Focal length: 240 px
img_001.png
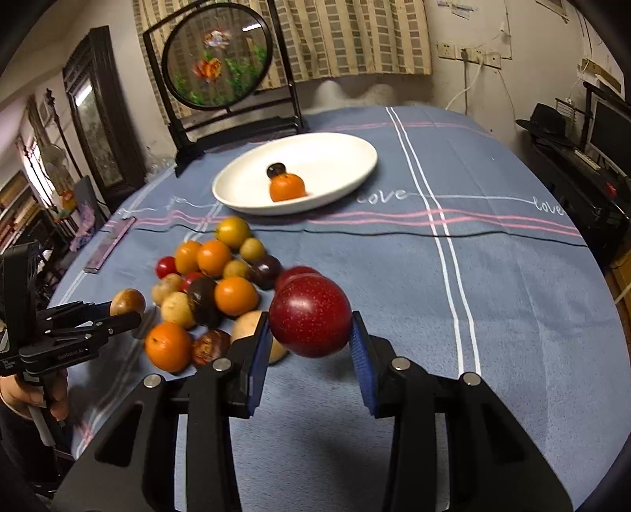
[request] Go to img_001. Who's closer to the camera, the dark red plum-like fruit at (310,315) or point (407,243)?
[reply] The dark red plum-like fruit at (310,315)
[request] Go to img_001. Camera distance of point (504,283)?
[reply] ~166 millimetres
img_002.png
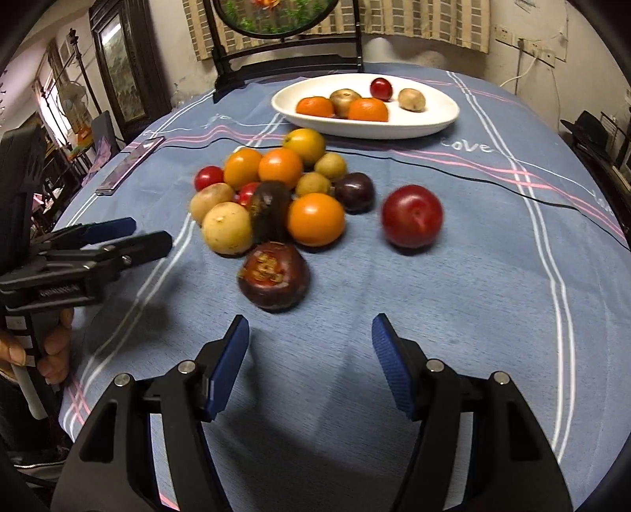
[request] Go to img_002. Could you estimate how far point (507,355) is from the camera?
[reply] ~97 millimetres
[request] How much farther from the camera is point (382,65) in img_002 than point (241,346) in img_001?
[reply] 384 millimetres
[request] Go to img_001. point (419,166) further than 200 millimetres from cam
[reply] Yes
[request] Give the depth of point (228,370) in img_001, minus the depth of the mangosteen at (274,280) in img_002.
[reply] -58 millimetres
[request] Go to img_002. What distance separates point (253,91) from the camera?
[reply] ~417 millimetres
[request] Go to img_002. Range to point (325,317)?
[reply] ~132 millimetres
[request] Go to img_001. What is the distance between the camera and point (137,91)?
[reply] ~973 millimetres
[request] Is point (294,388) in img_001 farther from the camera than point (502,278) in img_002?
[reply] Yes
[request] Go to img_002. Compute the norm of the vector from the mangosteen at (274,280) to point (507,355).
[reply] ~143 millimetres
